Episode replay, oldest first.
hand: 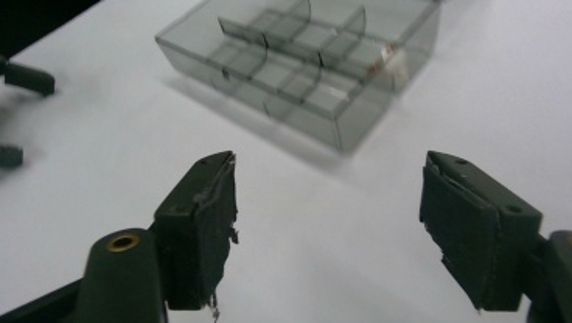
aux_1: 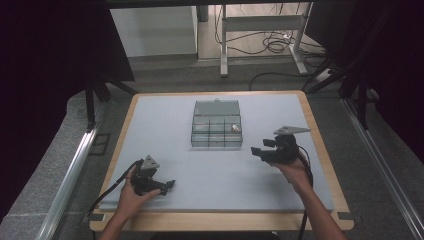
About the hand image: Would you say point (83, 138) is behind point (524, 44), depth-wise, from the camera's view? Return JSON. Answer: {"result": true}
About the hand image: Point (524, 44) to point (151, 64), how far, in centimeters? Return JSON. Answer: {"result_cm": 32.5}
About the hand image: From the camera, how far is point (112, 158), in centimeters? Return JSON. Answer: {"result_cm": 27.2}
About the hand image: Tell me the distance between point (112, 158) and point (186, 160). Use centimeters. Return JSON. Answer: {"result_cm": 6.9}
